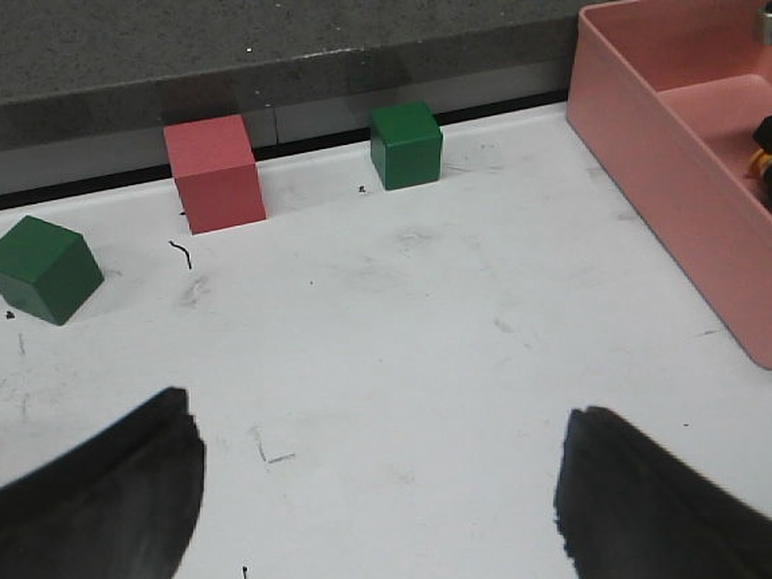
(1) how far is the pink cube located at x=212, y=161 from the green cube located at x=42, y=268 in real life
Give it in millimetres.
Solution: about 134 mm
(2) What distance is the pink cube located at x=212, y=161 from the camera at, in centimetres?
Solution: about 47.8 cm
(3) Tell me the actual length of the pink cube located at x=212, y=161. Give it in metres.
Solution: about 0.081 m
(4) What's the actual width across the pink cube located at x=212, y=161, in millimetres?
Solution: about 56 mm
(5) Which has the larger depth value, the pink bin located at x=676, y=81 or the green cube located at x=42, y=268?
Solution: the pink bin
